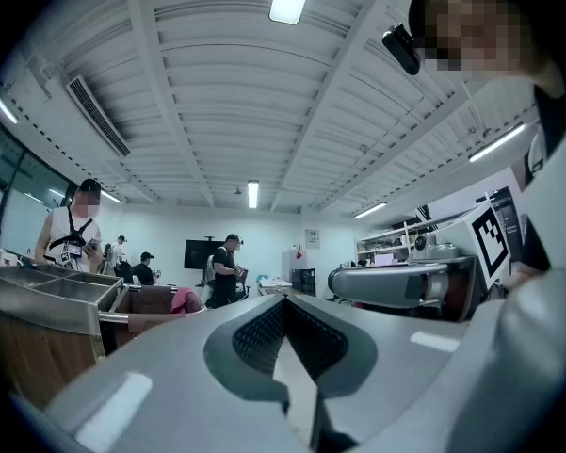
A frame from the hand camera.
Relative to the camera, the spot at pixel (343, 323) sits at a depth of 0.066 metres.
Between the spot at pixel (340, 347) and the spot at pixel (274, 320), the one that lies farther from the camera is the spot at pixel (274, 320).
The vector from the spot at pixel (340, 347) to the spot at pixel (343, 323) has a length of 0.013 metres.
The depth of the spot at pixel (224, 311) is 0.082 metres.
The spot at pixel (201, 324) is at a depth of 0.065 metres.
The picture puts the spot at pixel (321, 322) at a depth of 0.074 metres.
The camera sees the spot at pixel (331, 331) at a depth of 0.067 metres.
